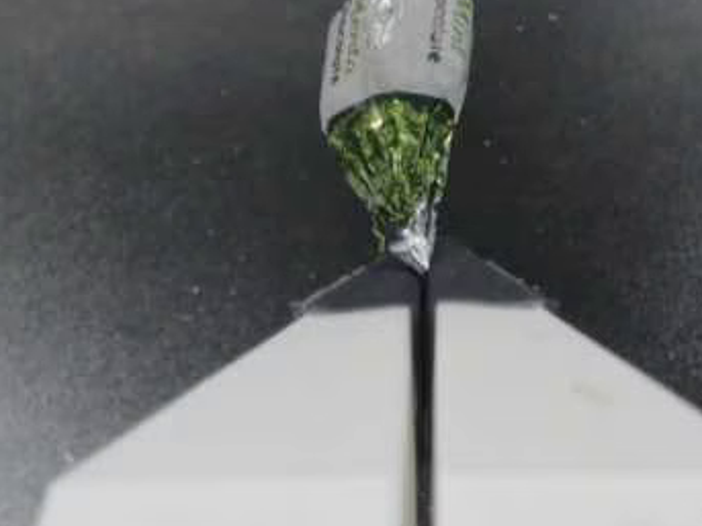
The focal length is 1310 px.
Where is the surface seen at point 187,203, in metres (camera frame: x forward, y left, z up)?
(0.378, 0.047, 0.017)

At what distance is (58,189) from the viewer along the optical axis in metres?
0.385

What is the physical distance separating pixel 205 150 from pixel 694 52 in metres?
0.148

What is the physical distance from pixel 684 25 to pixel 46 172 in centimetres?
19.5

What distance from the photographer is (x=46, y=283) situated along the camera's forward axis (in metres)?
0.372

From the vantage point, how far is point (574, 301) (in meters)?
0.352

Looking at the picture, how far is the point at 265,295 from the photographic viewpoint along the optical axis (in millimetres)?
363

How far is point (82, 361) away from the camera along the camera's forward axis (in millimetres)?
360

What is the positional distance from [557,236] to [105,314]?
0.127 meters

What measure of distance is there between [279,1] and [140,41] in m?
0.045

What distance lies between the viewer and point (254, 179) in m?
0.380

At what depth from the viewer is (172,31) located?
1.341ft

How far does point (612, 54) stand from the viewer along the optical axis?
389 mm

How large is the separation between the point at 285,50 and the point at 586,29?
9.2 centimetres

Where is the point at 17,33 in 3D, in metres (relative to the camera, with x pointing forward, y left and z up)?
(0.415, 0.104, 0.072)

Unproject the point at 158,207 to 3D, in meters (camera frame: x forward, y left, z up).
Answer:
(0.379, 0.055, 0.016)

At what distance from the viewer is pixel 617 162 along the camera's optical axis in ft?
1.216

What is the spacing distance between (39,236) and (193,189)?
46 mm
